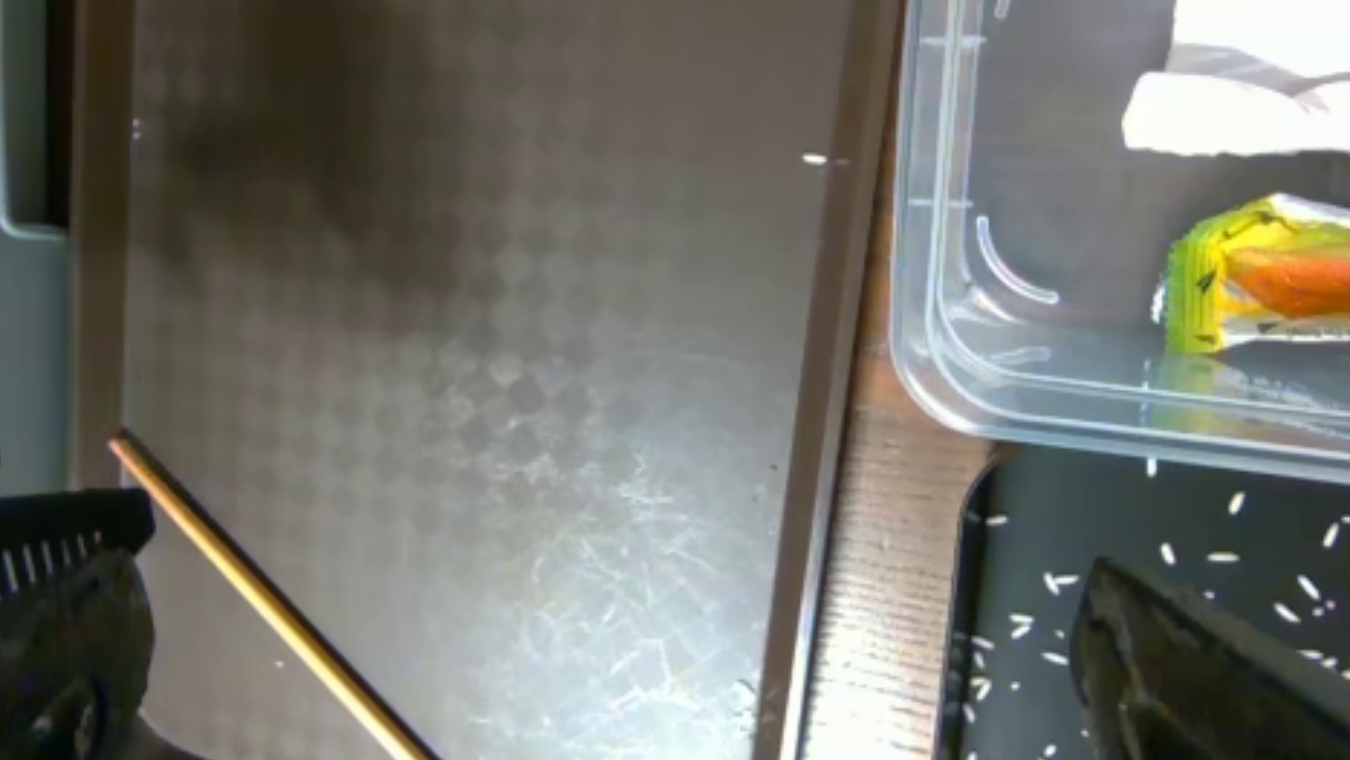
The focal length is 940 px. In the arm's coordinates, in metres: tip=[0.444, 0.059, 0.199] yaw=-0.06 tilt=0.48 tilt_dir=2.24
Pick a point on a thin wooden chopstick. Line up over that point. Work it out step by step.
Thin wooden chopstick: at (354, 692)
Spot straight below the gripper: (821, 359)
Offset right in the picture ≈ -0.173 m
Offset up in the picture ≈ -0.140 m
Picture right, in the arm's axes = (cos(yaw), sin(yaw)) = (cos(-0.06), sin(-0.06)) = (0.998, -0.060)
Picture up, in the arm's axes = (-sin(yaw), cos(yaw)) = (0.060, 0.998)
Move = offset right × picture right + offset up × picture up = -0.173 × (0.998, -0.060) + (-0.140) × (0.060, 0.998) = (-0.181, -0.129) m
Goal = tip + move = (0.444, 0.059) + (-0.181, -0.129) = (0.263, -0.070) m
Length of the move = √((-0.181)² + (-0.129)²) = 0.222 m
Lined up to begin with (within 0.02 m)? 0.222 ≥ 0.02, so no
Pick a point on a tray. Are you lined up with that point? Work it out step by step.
Tray: at (487, 10)
Spot straight below the gripper: (821, 359)
Offset right in the picture ≈ -0.111 m
Offset up in the picture ≈ 0.112 m
Picture right, in the arm's axes = (cos(yaw), sin(yaw)) = (cos(-0.06), sin(-0.06)) = (0.998, -0.060)
Picture up, in the arm's axes = (-sin(yaw), cos(yaw)) = (0.060, 0.998)
Move = offset right × picture right + offset up × picture up = -0.111 × (0.998, -0.060) + 0.112 × (0.060, 0.998) = (-0.104, 0.118) m
Goal = tip + move = (0.444, 0.059) + (-0.104, 0.118) = (0.340, 0.177) m
Length of the move = √((-0.104)² + 0.118²) = 0.157 m
Lined up (within 0.02 m)? 0.157 ≥ 0.02, so no
